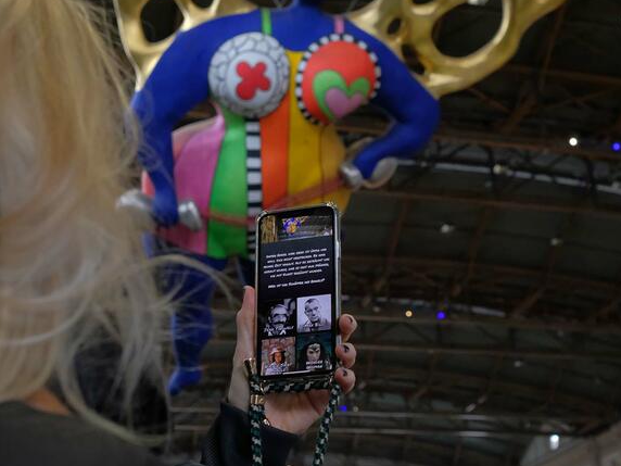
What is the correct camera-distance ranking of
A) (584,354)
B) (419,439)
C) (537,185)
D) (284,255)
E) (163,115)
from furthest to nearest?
1. (419,439)
2. (584,354)
3. (537,185)
4. (163,115)
5. (284,255)

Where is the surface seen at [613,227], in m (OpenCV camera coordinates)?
(6.79, -0.12, 22.32)

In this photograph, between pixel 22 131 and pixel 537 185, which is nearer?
pixel 22 131

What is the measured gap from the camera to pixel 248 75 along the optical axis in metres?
4.57

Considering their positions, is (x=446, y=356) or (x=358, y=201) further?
(x=446, y=356)

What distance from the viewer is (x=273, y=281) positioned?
1.90 metres

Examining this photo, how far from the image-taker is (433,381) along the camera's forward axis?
3017cm

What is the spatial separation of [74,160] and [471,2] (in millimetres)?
15121

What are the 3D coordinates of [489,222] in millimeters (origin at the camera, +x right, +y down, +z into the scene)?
(3980, -242, 22388)

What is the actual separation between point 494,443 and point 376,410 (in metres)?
8.73

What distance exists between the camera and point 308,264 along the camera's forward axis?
190 centimetres

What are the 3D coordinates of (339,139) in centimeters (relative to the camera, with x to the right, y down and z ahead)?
(14, -46, 500)

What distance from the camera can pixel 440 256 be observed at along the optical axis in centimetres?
2340

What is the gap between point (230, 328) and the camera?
25010 mm

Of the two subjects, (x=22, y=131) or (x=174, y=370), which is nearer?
(x=22, y=131)

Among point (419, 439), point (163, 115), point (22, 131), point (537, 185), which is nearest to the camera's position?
point (22, 131)

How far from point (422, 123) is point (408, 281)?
19.5 meters

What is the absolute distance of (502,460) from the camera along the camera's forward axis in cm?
3719

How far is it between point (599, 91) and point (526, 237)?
6321 millimetres

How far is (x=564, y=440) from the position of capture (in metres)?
33.8

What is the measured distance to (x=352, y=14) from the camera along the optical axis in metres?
5.06

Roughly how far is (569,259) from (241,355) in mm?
22575

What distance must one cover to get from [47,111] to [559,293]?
25.1m
